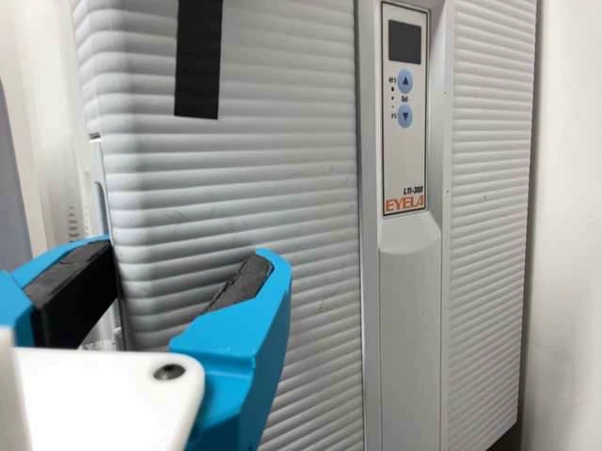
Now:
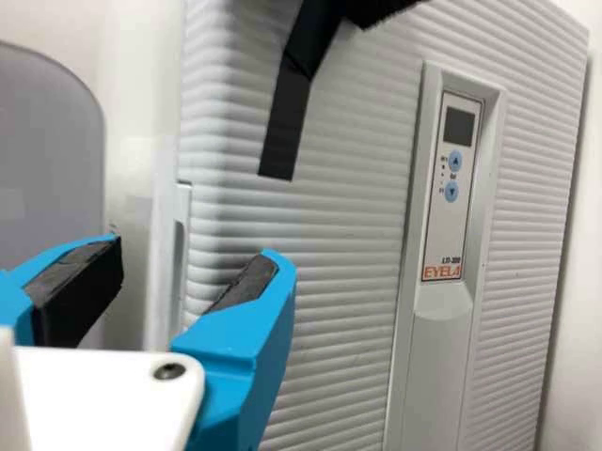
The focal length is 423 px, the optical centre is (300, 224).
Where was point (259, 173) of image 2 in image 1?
[176, 113]
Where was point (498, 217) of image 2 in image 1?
[458, 139]
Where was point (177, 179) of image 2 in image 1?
[89, 134]
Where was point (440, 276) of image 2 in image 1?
[403, 208]
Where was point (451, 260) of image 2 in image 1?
[413, 190]
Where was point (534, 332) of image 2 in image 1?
[508, 254]
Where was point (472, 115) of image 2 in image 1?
[418, 27]
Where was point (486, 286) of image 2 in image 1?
[453, 212]
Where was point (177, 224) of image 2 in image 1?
[97, 184]
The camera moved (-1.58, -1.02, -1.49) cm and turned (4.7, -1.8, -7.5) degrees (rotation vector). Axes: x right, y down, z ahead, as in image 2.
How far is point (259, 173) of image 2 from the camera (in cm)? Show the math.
Match in image 1: (176, 113)
Lens distortion: small
With the camera's turn undone = (176, 113) rotated by (-4.7, 1.8, 7.5) degrees = (205, 136)
Parallax in x = 205 - 259 = -54 px
Pixels from centre = 205 - 300 = -95 px
Depth = (focal length × move right - pixels from centre × move ahead) / parallax = (423 × (-1.58) - (-95) × (-1.49)) / (-54) = (-668.34 - 141.55) / (-54) = -809.89 / (-54) = 15.0 cm
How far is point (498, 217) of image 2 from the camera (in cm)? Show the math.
Match in image 1: (458, 139)
Lens distortion: small
With the camera's turn undone = (458, 139) rotated by (-4.7, 1.8, 7.5) degrees = (479, 196)
Parallax in y = 196 - 217 = -21 px
Pixels from centre = 196 - 224 = -28 px
Depth = (focal length × move down - pixels from centre × move ahead) / parallax = (423 × (-1.02) - (-28) × (-1.49)) / (-21) = (-431.46 - 41.72) / (-21) = -473.18 / (-21) = 22.5 cm
